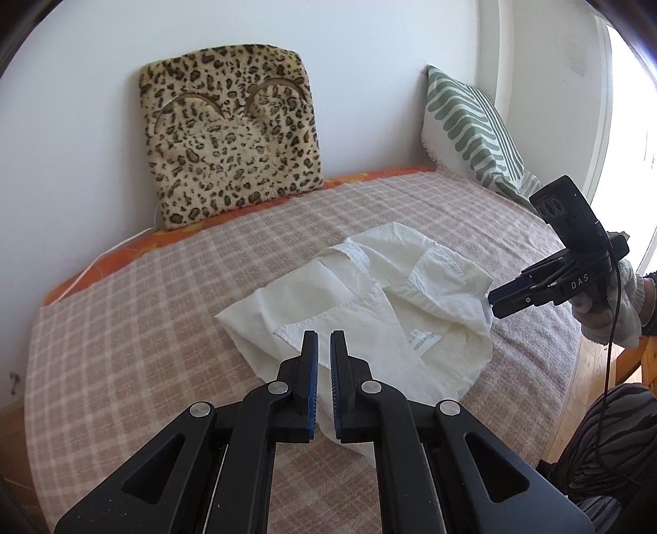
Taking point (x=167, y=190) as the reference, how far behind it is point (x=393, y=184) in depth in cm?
19.5 centimetres

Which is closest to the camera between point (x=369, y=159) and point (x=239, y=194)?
Point (x=239, y=194)

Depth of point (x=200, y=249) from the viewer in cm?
35.4 centimetres

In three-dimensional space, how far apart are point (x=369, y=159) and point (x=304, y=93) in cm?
33.4 centimetres

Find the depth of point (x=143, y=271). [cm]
31.5 centimetres

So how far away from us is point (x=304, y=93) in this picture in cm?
42.6 centimetres

